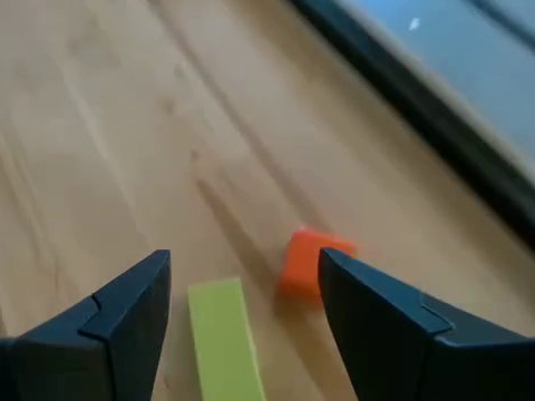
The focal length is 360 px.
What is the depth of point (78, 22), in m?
0.303
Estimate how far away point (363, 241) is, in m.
0.214
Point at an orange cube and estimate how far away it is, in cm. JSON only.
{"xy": [300, 272], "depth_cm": 17.7}
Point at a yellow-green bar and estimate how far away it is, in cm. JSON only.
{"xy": [227, 369], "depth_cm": 17.5}
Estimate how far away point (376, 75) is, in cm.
25.6
